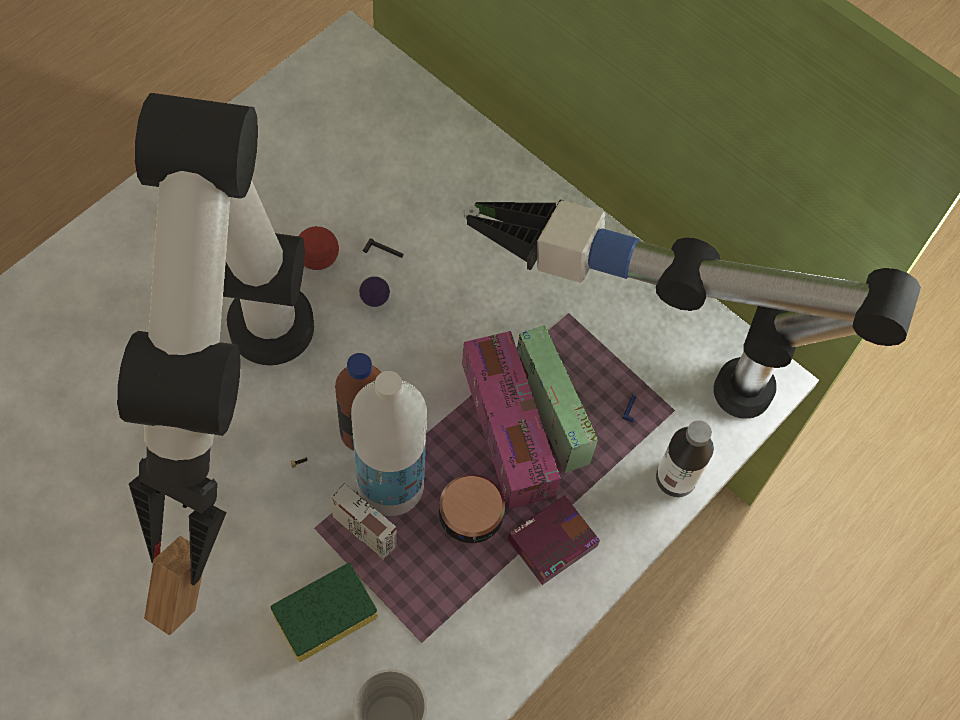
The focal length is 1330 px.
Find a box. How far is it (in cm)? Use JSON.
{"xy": [556, 400], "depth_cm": 172.6}
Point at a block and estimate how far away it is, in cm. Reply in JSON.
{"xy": [171, 588], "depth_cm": 143.1}
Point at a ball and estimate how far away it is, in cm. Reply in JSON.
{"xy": [374, 291], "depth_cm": 184.0}
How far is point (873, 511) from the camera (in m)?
2.428
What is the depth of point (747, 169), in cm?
175.9
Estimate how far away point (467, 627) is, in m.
1.677
